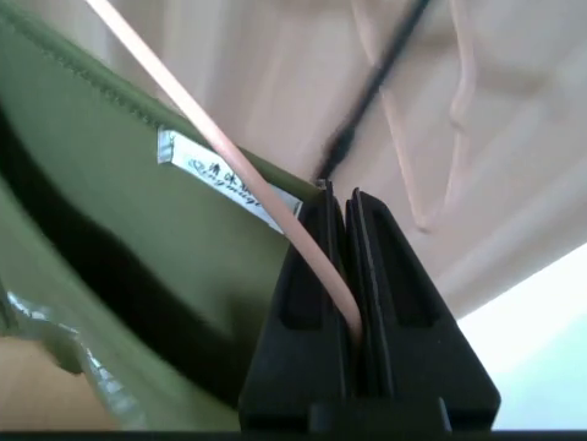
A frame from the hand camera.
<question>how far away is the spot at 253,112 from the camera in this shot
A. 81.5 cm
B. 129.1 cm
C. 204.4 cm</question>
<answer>A</answer>
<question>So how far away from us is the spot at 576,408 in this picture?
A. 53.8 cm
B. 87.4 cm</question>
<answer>B</answer>
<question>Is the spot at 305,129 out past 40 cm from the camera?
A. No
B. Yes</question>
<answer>B</answer>
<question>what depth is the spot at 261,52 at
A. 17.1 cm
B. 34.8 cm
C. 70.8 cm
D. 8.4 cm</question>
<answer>C</answer>
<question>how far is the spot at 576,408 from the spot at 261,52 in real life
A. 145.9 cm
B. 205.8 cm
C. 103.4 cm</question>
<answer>C</answer>
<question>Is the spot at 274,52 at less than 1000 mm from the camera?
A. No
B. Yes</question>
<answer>B</answer>
